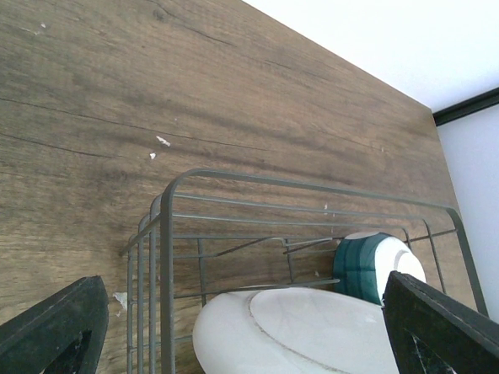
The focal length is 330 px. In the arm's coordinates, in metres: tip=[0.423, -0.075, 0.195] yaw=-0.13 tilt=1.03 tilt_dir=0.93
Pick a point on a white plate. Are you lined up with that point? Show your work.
White plate: pixel (286, 331)
Where the gripper would land if it went straight down: (80, 309)
Offset right in the image ≈ 0.098 m
Offset up in the image ≈ -0.014 m
Image right, in the arm's axes = (cos(yaw), sin(yaw)) = (cos(-0.13), sin(-0.13)) = (0.992, -0.130)
Image up, in the arm's axes = (-sin(yaw), cos(yaw)) = (0.130, 0.992)
Move = offset right × image right + offset up × image up = 0.098 × (0.992, -0.130) + (-0.014) × (0.130, 0.992) = (0.095, -0.027) m
Goal = tip + move = (0.423, -0.075) + (0.095, -0.027) = (0.518, -0.102) m
Distance to move = √(0.095² + (-0.027)²) = 0.099 m
Lined up (within 0.02 m)? 0.099 ≥ 0.02, so no
